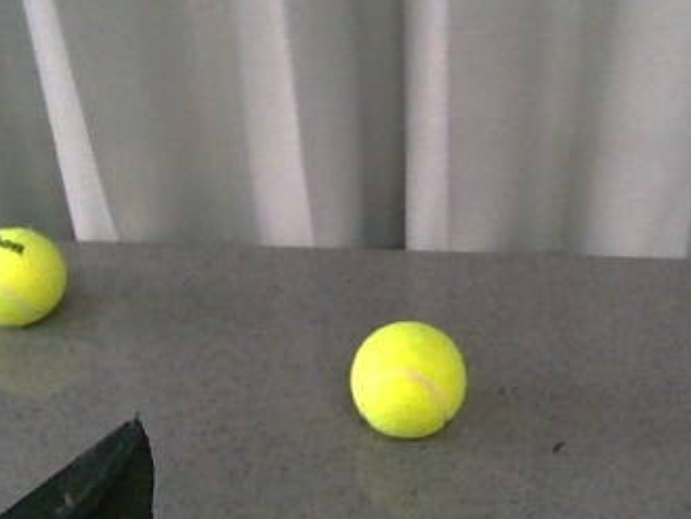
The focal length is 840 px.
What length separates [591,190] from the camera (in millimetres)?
677

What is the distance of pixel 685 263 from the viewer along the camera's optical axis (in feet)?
2.21

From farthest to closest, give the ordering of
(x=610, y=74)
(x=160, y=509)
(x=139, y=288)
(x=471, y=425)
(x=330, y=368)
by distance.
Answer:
1. (x=139, y=288)
2. (x=610, y=74)
3. (x=330, y=368)
4. (x=471, y=425)
5. (x=160, y=509)

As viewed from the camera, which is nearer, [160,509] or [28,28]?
[160,509]

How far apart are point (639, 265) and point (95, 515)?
0.64m

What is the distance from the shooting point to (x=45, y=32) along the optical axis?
61.0cm

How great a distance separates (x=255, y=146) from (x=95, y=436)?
0.26m

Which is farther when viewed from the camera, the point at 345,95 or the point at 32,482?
the point at 345,95

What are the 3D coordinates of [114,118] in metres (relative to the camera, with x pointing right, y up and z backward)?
(-0.176, 0.108, -0.659)

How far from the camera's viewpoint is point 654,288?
642mm

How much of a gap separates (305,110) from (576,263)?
0.829 ft

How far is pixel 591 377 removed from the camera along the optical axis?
21.52 inches

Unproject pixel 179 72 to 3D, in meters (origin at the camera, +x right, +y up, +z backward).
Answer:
(-0.126, 0.144, -0.657)

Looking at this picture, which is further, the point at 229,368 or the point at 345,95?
the point at 345,95

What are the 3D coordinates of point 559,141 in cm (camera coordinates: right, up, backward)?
(17.4, 9.5, -66.6)

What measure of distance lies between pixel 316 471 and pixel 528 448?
0.413ft

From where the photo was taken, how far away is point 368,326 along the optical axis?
610 mm

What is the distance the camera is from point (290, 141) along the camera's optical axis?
2.133ft

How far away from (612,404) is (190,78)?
397mm

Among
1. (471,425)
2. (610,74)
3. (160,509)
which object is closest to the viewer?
(160,509)

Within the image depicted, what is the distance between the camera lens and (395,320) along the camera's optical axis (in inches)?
24.30

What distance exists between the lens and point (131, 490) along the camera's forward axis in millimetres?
95

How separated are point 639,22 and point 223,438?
0.41 metres
